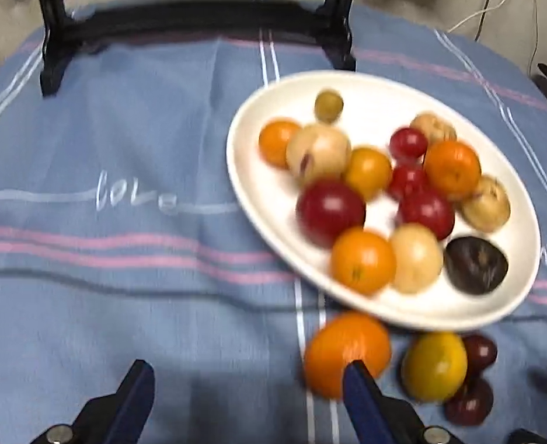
Input: Please report the distance between the lens and the black stand seen at column 53, row 37.
Output: 315 mm
Input: Please report the distance between the lens and the yellow fruit seen at column 433, row 365.
Output: 163 mm
Input: Please report the distance between the lens and the blue cloth seen at column 71, row 282.
Output: 190 mm
Input: Please report the distance between the lens and the white plate seen at column 397, row 90.
Output: 326 mm
Input: Please report the distance between the lens and the point at column 345, row 278.
Output: 180 mm
Input: Please report the distance between the lens and the point at column 163, row 109.
Output: 299 mm
